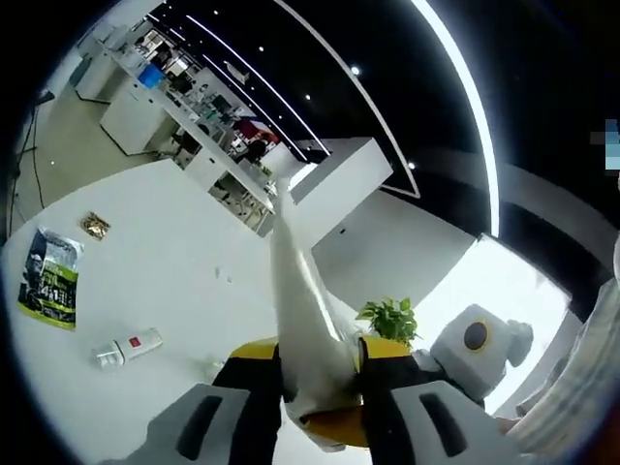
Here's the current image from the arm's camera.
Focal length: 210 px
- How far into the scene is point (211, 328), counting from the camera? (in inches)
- 13.7 in
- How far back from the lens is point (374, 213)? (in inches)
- 144.2 in
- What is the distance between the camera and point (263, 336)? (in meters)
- 0.472 m
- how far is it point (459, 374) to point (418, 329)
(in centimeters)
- 248.1 cm
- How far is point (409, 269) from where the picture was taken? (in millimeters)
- 2662 mm
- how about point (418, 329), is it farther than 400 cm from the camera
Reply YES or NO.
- NO
